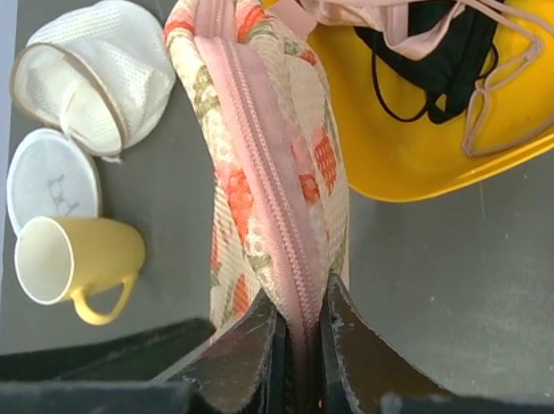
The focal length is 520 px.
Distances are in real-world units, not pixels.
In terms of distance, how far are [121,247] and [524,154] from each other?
0.394 metres

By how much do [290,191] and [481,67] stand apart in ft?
1.052

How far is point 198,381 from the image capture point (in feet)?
0.247

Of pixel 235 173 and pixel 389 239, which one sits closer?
pixel 235 173

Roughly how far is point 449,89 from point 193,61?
1.030 feet

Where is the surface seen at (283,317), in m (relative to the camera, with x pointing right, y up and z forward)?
(0.002, -0.023, 0.107)

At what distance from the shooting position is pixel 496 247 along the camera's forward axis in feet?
1.292

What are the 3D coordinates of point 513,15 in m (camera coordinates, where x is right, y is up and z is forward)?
(0.176, 0.143, 0.372)

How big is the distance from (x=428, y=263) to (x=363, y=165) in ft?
0.379

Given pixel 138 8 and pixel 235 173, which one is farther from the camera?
pixel 138 8

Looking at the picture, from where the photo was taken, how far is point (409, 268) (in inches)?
16.87

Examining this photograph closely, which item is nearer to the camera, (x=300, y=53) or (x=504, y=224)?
(x=300, y=53)

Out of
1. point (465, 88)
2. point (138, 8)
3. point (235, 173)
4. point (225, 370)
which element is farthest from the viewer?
point (138, 8)

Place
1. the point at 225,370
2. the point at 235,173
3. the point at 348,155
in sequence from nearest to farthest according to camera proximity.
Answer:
the point at 225,370 < the point at 235,173 < the point at 348,155

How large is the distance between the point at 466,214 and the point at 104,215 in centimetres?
39.5

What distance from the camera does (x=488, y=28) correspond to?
367 millimetres

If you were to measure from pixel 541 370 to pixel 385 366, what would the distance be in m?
0.364

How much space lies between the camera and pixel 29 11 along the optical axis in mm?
659

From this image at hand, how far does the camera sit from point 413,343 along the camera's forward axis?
16.83 inches

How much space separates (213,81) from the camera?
0.118 meters

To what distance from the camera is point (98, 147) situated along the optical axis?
0.573 metres

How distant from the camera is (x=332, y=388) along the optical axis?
72mm

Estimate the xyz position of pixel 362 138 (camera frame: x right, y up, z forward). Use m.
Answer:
(0.065, 0.052, 0.392)
